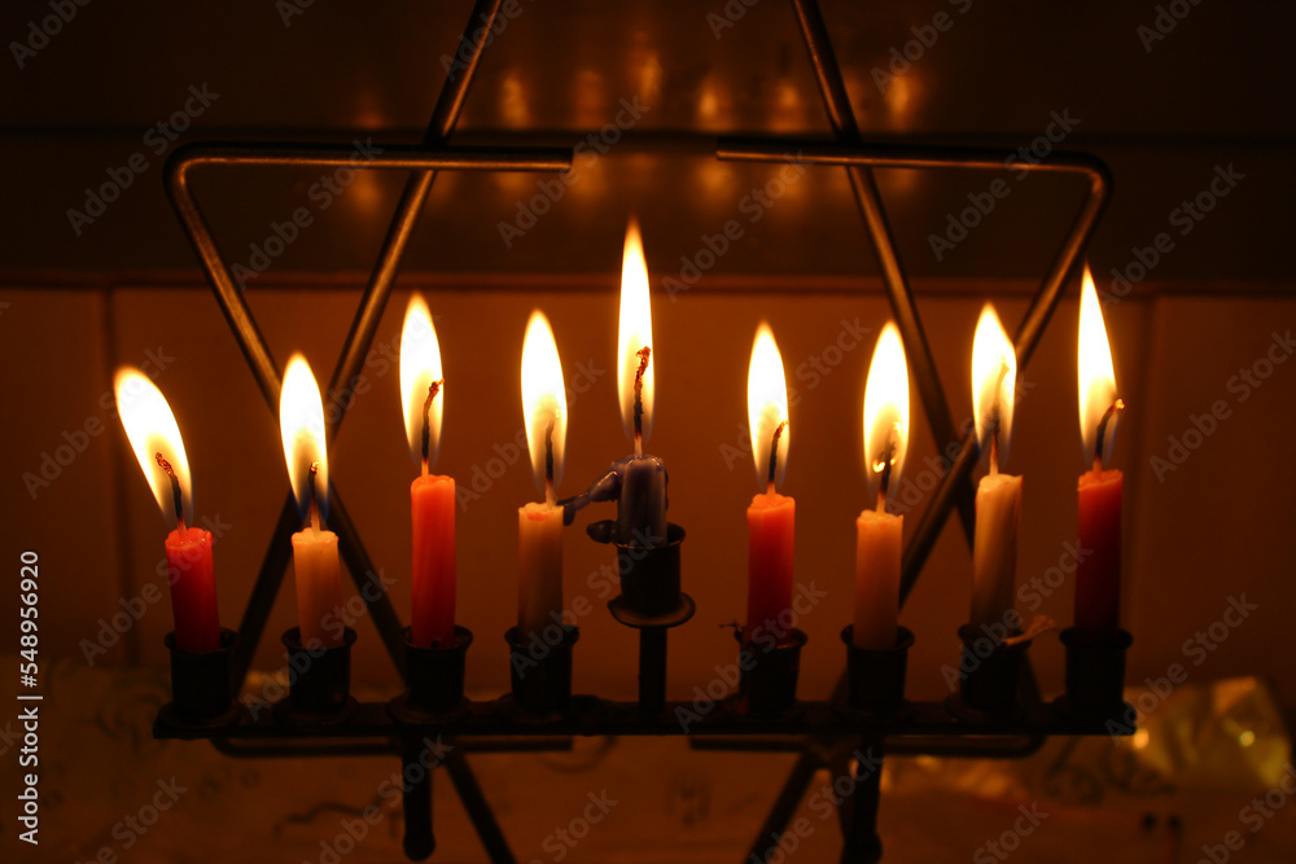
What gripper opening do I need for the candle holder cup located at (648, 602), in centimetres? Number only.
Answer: 1.6
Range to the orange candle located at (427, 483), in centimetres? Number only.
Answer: 29.8
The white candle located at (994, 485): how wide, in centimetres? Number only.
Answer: 0.8
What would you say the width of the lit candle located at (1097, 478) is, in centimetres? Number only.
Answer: 0.8
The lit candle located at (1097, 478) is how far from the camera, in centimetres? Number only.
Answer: 30.5
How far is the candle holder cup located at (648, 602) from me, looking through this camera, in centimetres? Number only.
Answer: 29.8
